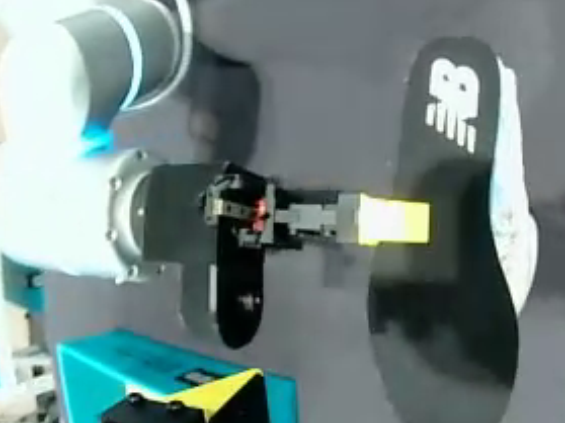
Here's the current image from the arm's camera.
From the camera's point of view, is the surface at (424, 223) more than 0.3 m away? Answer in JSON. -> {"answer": false}
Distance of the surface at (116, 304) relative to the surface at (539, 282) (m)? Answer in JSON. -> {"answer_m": 0.668}
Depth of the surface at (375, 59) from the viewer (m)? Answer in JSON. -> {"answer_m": 0.491}
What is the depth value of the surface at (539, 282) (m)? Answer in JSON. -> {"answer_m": 0.389}
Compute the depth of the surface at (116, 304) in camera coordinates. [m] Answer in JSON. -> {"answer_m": 0.719}
